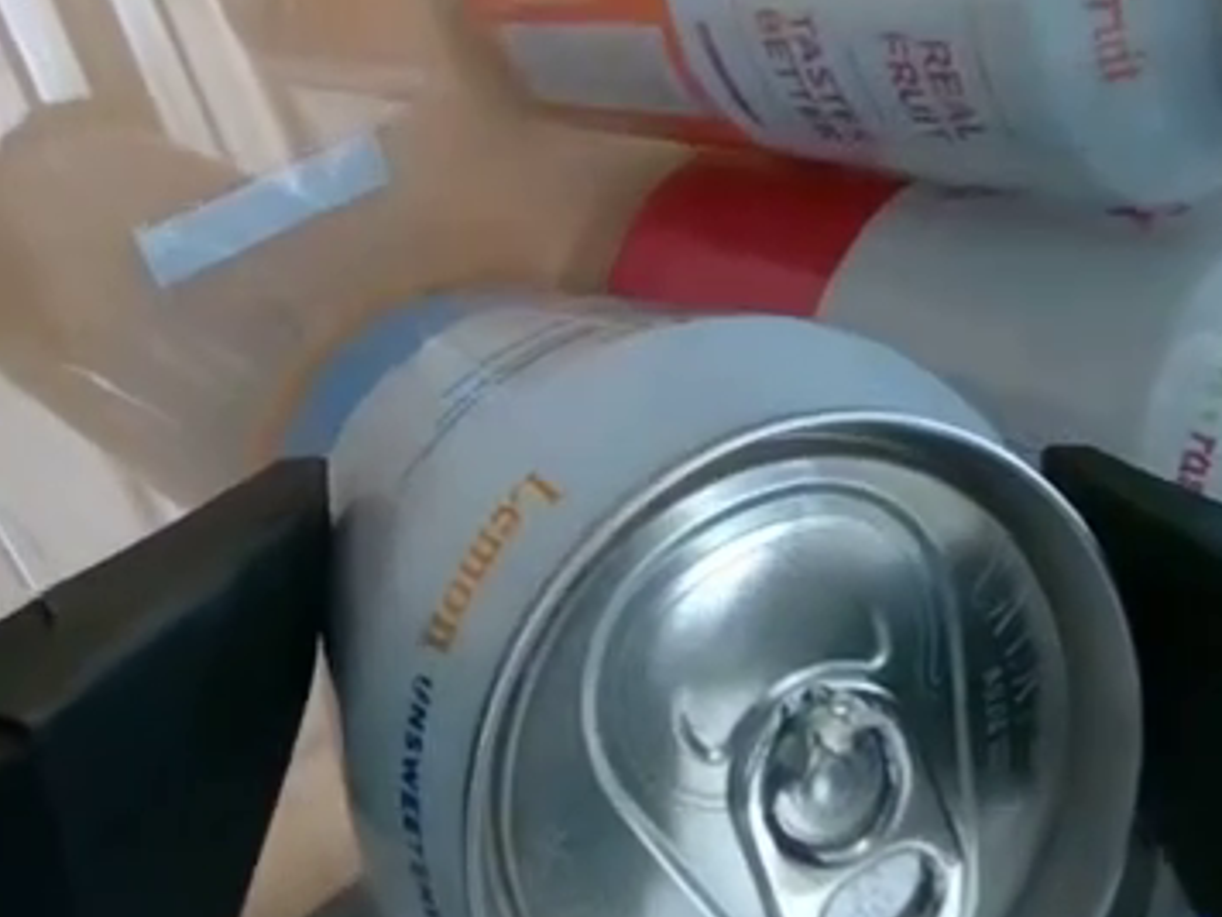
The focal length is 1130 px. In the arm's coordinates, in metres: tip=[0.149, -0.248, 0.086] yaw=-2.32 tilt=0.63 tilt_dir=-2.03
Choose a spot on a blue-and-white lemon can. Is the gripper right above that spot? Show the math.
Blue-and-white lemon can: at (760, 640)
Going straight down, the gripper lands at: (676, 525)
Error right in the image ~ -0.013 m, after correcting for the viewing angle (in raw pixels, the point is right of the landing spot)
Error up in the image ~ 0.002 m
Image right, in the arm's axes = (cos(yaw), sin(yaw)) = (cos(-2.32), sin(-2.32)) = (-0.681, -0.732)
Image up, in the arm's axes = (-sin(yaw), cos(yaw)) = (0.732, -0.681)
Move = error right * image right + error up * image up = -0.013 * (-0.681, -0.732) + 0.002 * (0.732, -0.681) = (0.010, 0.008) m
Goal = tip + move = (0.149, -0.248) + (0.010, 0.008) = (0.159, -0.240) m
Length of the move = sqrt(0.010**2 + 0.008**2) = 0.013 m
Lined up (within 0.02 m)? 0.013 < 0.02, so yes
